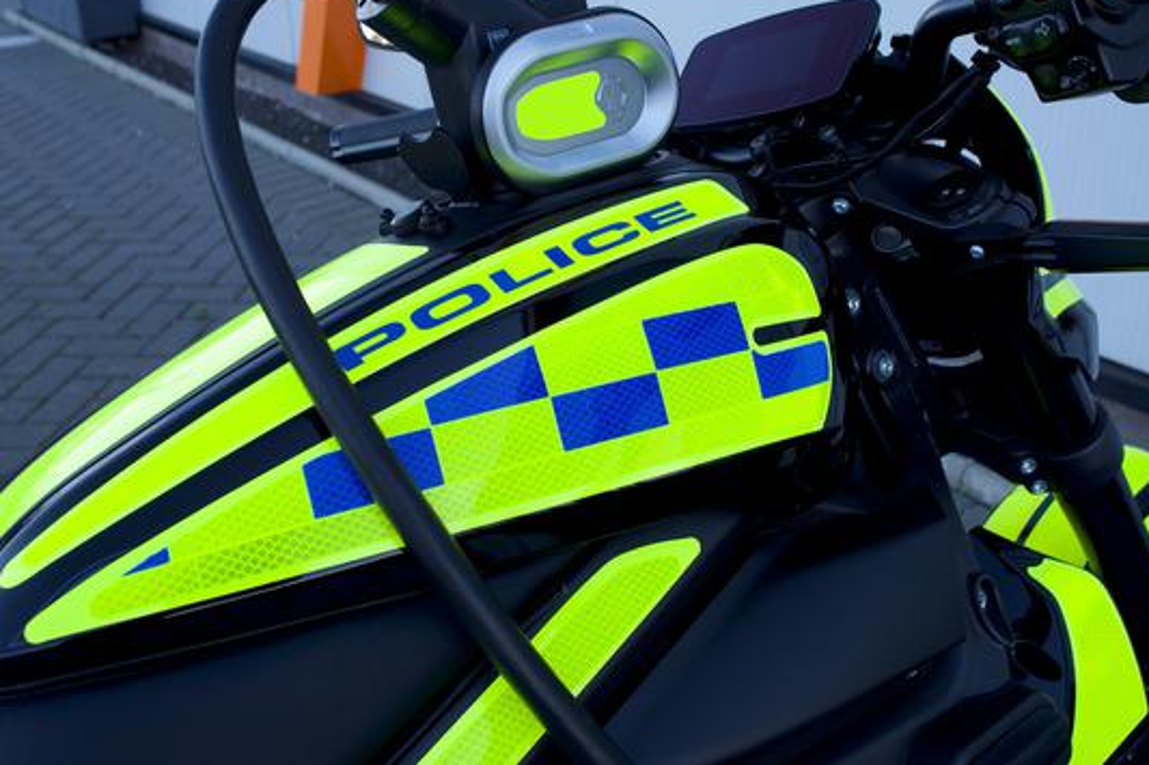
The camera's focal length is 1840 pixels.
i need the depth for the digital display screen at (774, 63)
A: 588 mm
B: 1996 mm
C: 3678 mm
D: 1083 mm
D
